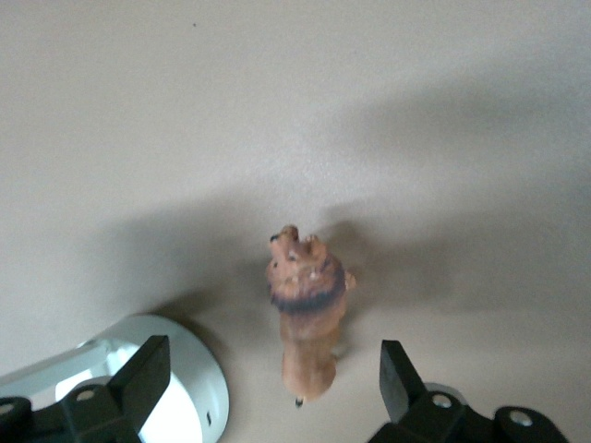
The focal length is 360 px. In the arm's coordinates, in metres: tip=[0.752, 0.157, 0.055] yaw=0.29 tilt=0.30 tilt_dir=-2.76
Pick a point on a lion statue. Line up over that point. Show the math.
Lion statue: at (307, 326)
Spot straight below the gripper: (281, 353)
Error right in the picture ≈ 0.016 m
Error up in the picture ≈ 0.019 m
Picture right, in the arm's axes = (cos(yaw), sin(yaw)) = (cos(0.29), sin(0.29)) = (0.958, 0.286)
Picture up, in the arm's axes = (-sin(yaw), cos(yaw)) = (-0.286, 0.958)
Move = error right · picture right + error up · picture up = 0.016 · (0.958, 0.286) + 0.019 · (-0.286, 0.958) = (0.010, 0.023) m
Goal = tip + move = (0.752, 0.157) + (0.010, 0.023) = (0.762, 0.180) m
Length of the move = √(0.010² + 0.023²) = 0.025 m
Lined up to begin with (within 0.02 m)? 0.025 ≥ 0.02, so no
